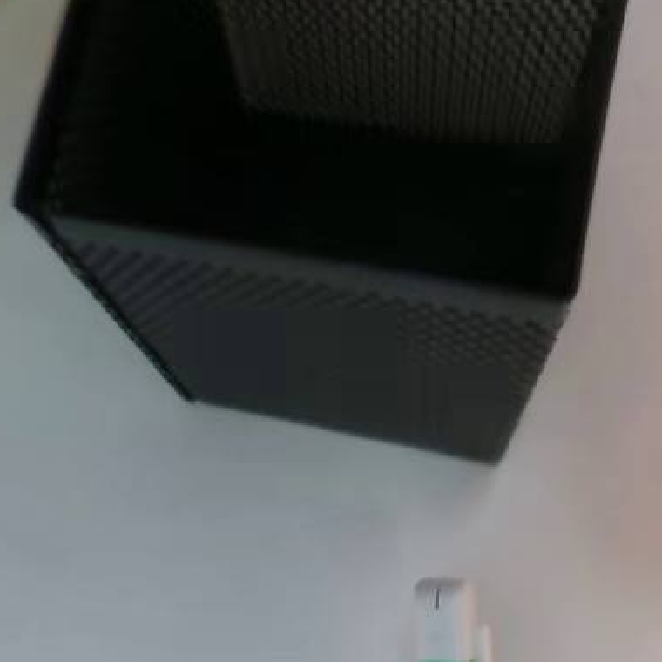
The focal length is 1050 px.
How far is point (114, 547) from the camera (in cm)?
23.7
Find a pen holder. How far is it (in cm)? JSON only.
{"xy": [349, 182], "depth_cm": 24.7}
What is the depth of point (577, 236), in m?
0.12
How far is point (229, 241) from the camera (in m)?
0.14
